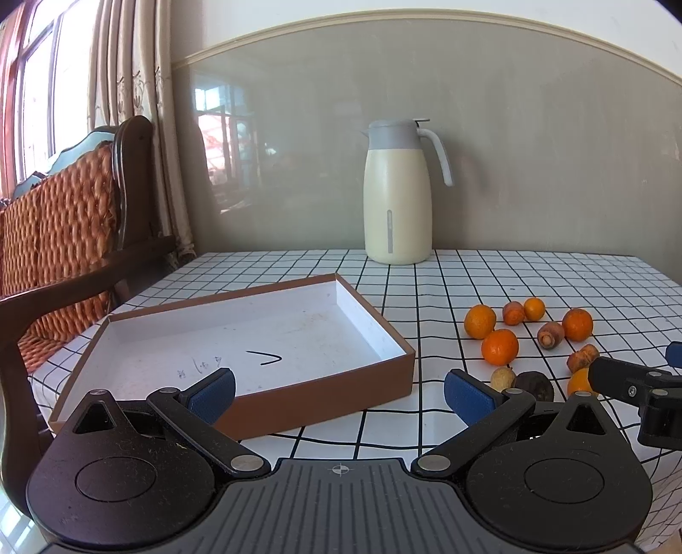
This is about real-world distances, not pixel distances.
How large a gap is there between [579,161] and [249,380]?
805 millimetres

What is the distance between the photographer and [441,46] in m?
0.521

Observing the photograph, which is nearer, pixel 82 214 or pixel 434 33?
pixel 434 33

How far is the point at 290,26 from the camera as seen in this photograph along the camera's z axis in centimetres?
55.6

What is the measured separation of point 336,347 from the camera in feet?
1.170

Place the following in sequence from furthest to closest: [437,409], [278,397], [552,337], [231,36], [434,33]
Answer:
[231,36] → [434,33] → [552,337] → [437,409] → [278,397]

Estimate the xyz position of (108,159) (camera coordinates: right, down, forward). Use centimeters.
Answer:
(-58.4, -34.0, 58.5)

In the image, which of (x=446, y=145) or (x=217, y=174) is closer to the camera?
(x=446, y=145)

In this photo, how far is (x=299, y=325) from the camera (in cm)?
40.5

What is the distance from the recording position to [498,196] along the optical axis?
63.1 centimetres

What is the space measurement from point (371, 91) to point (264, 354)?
59.4cm

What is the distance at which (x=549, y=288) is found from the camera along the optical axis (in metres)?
0.453

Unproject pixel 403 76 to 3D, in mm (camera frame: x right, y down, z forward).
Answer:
(136, -480, 570)

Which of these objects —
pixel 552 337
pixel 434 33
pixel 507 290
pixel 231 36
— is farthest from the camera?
pixel 231 36

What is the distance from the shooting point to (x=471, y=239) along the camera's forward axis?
0.680m

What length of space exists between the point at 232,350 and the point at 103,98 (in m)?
0.889

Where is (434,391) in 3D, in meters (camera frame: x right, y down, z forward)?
(0.085, 0.089, 0.276)

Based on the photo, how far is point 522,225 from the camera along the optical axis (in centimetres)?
64.1

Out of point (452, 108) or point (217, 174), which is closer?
point (452, 108)

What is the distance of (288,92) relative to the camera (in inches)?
24.84

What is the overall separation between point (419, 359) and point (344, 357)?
0.262 feet

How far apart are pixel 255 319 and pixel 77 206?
0.693 m

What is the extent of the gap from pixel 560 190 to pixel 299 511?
2.626ft
